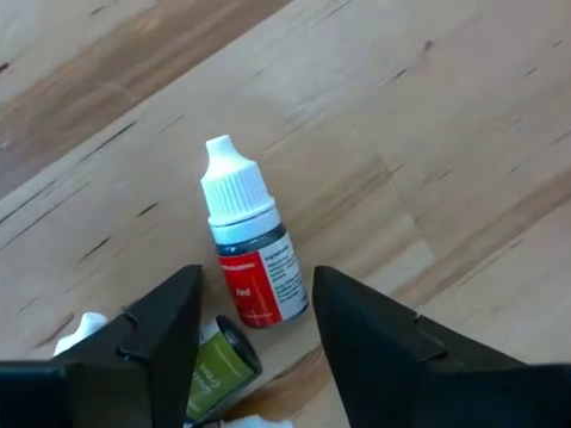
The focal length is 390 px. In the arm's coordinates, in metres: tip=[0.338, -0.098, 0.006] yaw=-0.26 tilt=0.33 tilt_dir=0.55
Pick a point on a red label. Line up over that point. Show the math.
Red label: pixel (250, 289)
Where the gripper would land: (263, 286)
Error right in the picture: about -0.008 m
Error up in the picture: about 0.004 m
Picture right, in the arm's axes = (cos(yaw), sin(yaw)) = (cos(-0.26), sin(-0.26)) = (0.966, -0.257)
Picture up, in the arm's axes = (-sin(yaw), cos(yaw)) = (0.257, 0.966)
Move = error right * picture right + error up * picture up = -0.008 * (0.966, -0.257) + 0.004 * (0.257, 0.966) = (-0.007, 0.006) m
Target = tip + move = (0.338, -0.098) + (-0.007, 0.006) = (0.331, -0.092) m
Distance to move = sqrt((-0.007)^2 + 0.006^2) = 0.009 m
Lined up already (within 0.02 m)? 0.009 < 0.02, so yes
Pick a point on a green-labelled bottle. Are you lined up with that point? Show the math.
Green-labelled bottle: pixel (219, 370)
Where the gripper would land: (263, 286)
Error right in the picture: about -0.015 m
Error up in the picture: about -0.018 m
Picture right, in the arm's axes = (cos(yaw), sin(yaw)) = (cos(-0.26), sin(-0.26)) = (0.966, -0.257)
Picture up, in the arm's axes = (-sin(yaw), cos(yaw)) = (0.257, 0.966)
Move = error right * picture right + error up * picture up = -0.015 * (0.966, -0.257) + (-0.018) * (0.257, 0.966) = (-0.019, -0.014) m
Target = tip + move = (0.338, -0.098) + (-0.019, -0.014) = (0.319, -0.112) m
Distance to move = sqrt((-0.019)^2 + (-0.014)^2) = 0.024 m
Lined up (within 0.02 m)? 0.024 >= 0.02, so no
